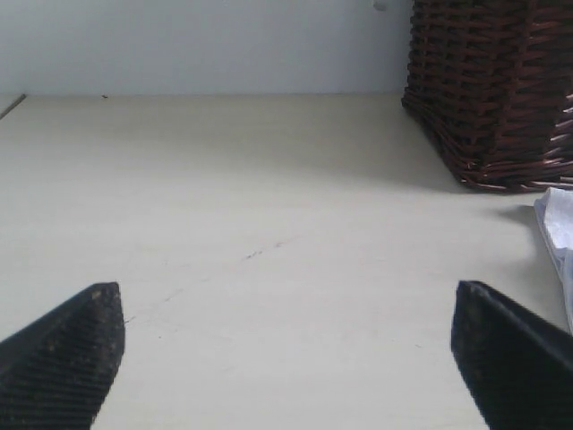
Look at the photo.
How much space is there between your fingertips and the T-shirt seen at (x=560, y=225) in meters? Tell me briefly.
0.375 metres.
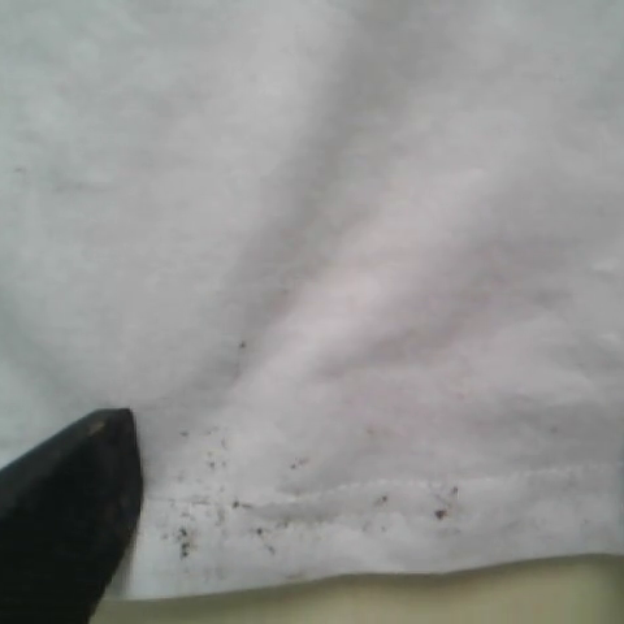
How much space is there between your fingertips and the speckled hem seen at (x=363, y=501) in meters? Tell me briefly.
0.010 metres.
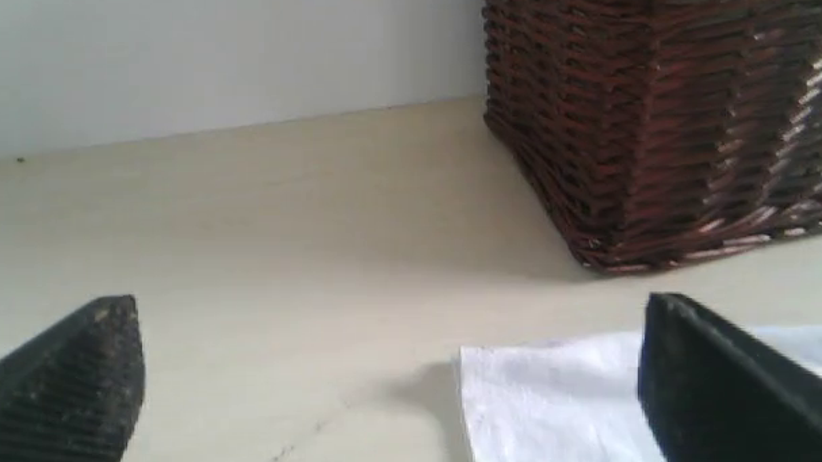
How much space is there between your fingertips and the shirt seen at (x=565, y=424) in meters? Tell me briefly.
0.293 metres.
